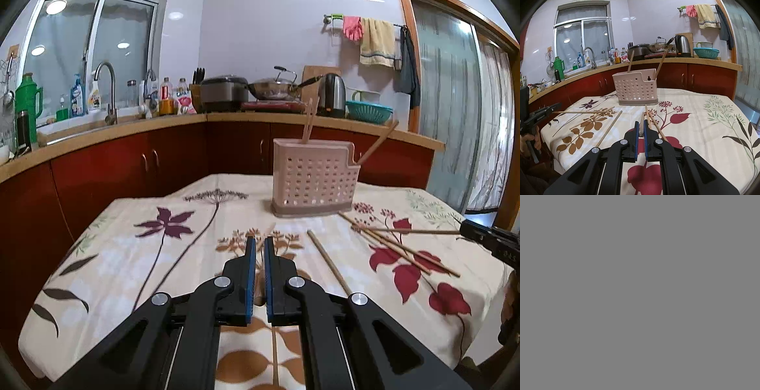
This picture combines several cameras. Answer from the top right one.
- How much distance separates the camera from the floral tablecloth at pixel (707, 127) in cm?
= 21.4
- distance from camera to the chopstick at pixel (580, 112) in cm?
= 40.6
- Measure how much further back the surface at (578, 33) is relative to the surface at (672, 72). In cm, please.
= 34.2
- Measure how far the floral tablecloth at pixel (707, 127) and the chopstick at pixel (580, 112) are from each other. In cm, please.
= 55.2
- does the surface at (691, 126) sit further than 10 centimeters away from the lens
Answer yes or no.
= Yes
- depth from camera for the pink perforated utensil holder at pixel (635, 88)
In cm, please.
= 37.4
